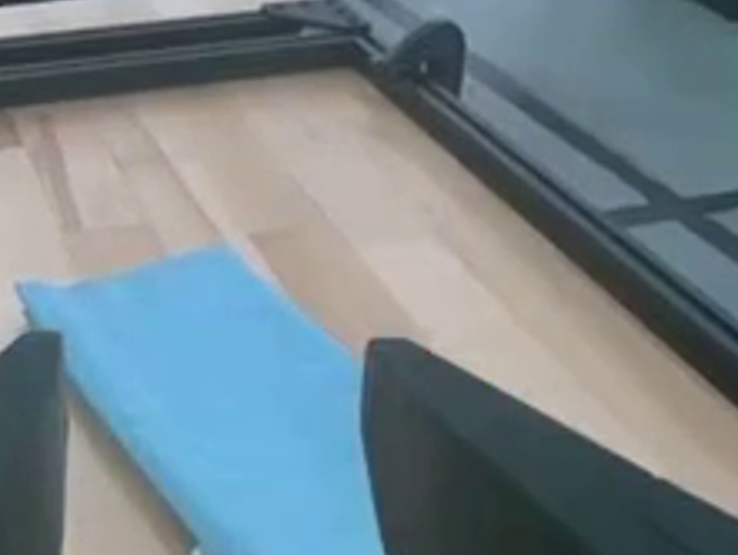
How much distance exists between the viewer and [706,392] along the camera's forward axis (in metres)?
0.492

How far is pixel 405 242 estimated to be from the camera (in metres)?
0.572

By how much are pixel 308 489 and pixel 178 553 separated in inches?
2.02

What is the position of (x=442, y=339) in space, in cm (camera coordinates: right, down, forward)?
(2.9, 2.7, 50.4)

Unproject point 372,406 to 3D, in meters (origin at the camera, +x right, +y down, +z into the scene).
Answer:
(0.000, 0.012, 0.107)

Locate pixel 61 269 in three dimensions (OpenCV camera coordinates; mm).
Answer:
(-150, -4, 520)

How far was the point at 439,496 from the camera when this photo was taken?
9.2cm

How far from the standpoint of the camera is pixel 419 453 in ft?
0.313

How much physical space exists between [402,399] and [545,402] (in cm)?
38.5

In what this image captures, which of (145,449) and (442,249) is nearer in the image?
(145,449)

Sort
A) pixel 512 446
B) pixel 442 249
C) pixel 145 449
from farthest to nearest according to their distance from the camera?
pixel 442 249 → pixel 145 449 → pixel 512 446

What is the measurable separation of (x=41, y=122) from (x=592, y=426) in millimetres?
377

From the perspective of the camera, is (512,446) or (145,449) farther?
(145,449)

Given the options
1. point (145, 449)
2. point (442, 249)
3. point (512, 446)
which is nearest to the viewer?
point (512, 446)

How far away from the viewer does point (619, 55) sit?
3.040 metres

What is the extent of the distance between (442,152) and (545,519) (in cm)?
59.0

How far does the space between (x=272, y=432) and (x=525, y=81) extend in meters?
2.534

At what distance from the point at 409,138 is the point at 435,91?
45mm

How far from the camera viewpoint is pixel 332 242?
56.5 cm

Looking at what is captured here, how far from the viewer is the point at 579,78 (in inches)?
114.12

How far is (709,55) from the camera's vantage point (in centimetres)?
306.6

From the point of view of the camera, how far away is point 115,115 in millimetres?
672

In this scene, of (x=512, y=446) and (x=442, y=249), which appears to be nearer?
(x=512, y=446)
